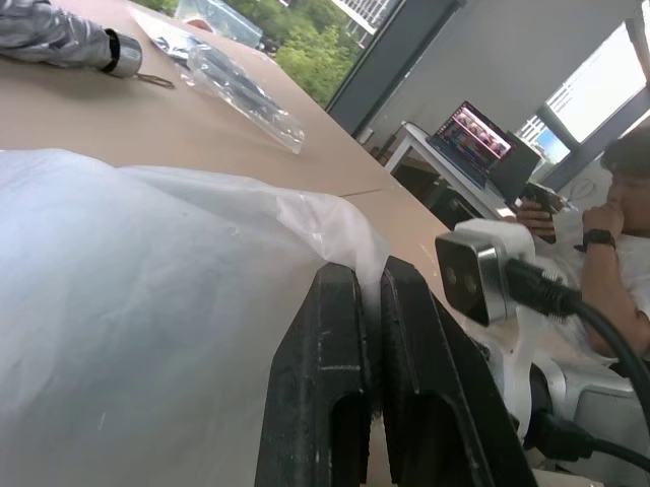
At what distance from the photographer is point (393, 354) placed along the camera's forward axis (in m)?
0.067

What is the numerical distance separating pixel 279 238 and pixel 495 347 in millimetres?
151

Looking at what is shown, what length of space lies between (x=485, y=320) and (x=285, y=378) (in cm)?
14.5

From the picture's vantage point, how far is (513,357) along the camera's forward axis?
8.00 inches

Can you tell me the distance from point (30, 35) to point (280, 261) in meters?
0.293

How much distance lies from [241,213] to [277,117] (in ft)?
1.345

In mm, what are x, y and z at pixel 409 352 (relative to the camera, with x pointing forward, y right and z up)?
(64, 13, -17)

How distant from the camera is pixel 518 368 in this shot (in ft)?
0.679

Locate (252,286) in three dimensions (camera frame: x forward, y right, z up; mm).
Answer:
(99, -18, -10)

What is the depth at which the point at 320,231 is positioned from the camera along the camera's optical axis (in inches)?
3.90

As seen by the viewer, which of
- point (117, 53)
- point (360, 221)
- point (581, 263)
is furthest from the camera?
point (581, 263)

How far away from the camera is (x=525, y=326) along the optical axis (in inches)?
7.56

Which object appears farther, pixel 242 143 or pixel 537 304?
pixel 242 143

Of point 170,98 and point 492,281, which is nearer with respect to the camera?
point 492,281

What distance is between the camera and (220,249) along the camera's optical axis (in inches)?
3.90

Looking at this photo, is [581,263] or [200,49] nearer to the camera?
[200,49]

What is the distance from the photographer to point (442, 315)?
0.236 feet

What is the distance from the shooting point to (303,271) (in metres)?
0.100

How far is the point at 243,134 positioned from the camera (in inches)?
17.27

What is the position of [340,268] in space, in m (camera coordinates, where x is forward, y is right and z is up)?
(0.083, 0.003, -0.005)

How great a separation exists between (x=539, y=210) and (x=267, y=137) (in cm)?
76.9

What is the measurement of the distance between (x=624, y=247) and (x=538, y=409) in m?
0.873

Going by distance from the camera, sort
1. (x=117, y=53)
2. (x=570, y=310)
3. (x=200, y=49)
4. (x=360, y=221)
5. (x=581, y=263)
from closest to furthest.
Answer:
1. (x=360, y=221)
2. (x=570, y=310)
3. (x=117, y=53)
4. (x=200, y=49)
5. (x=581, y=263)
